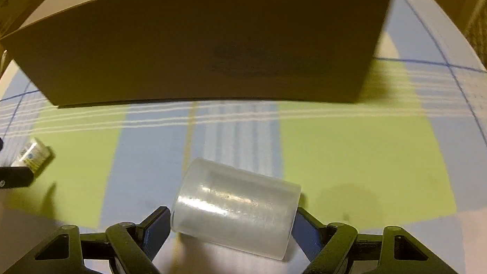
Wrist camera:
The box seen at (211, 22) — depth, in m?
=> Approximately 0.158 metres.
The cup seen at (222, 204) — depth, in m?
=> Approximately 0.130 metres.
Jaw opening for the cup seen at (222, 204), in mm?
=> Close to 42 millimetres.
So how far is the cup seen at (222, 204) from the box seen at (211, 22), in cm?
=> Around 11.5 centimetres.
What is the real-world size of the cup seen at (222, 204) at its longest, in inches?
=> Around 2.4 inches, longest side.
